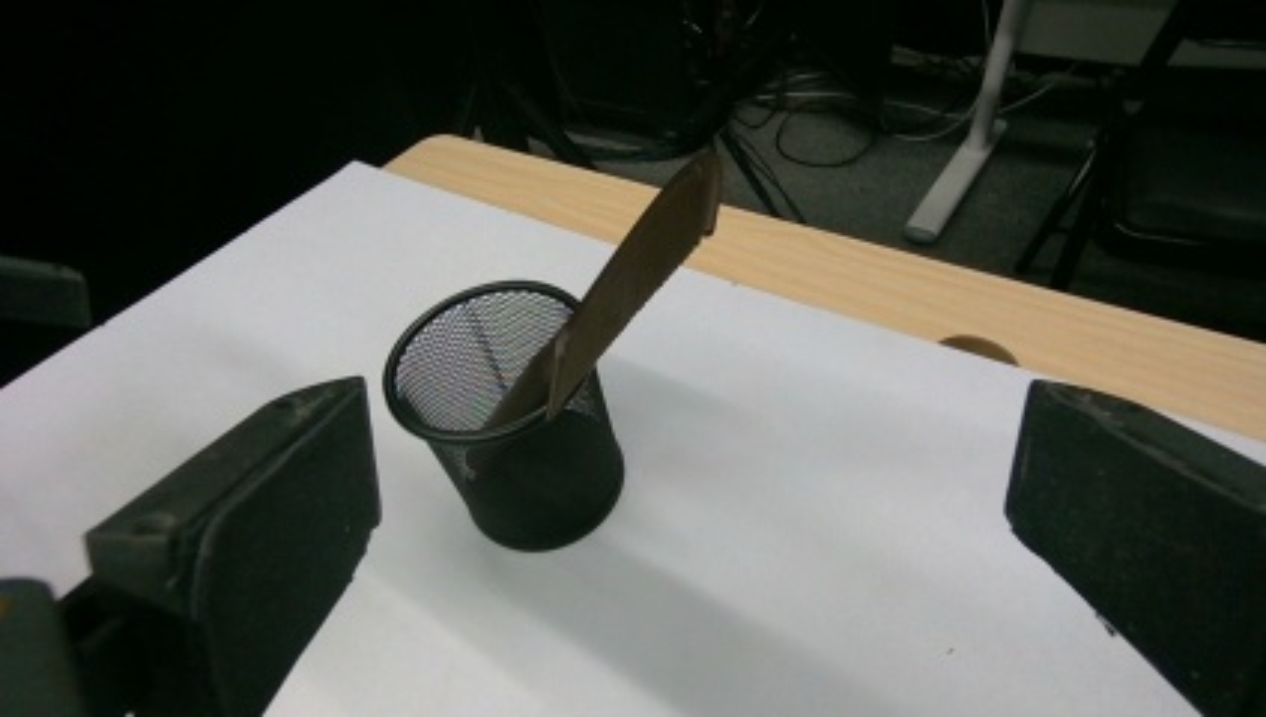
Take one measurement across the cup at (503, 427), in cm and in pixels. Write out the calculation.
Real span: about 12.4 cm
Edge pixels: (464, 294), (540, 548)
Apparent span = sqrt((540 - 464)^2 + (548 - 294)^2) = 265 px
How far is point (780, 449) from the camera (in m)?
0.33
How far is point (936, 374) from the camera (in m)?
0.35
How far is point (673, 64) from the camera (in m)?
1.57
